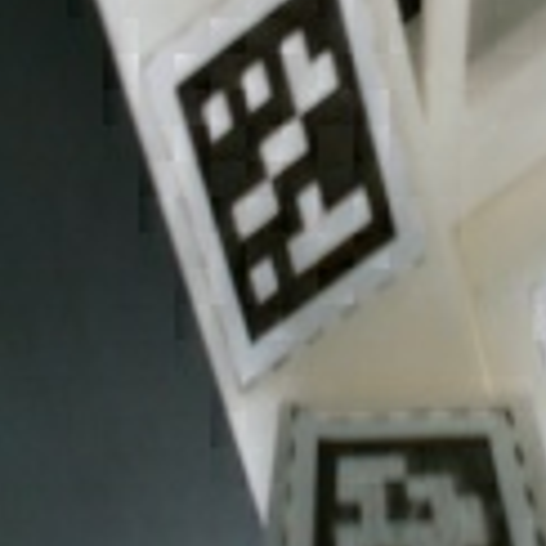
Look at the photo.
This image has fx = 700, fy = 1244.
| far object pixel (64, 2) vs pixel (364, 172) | pixel (64, 2) |
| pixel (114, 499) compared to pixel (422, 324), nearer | pixel (422, 324) |
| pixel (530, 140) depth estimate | 90 mm |
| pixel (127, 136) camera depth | 189 mm |
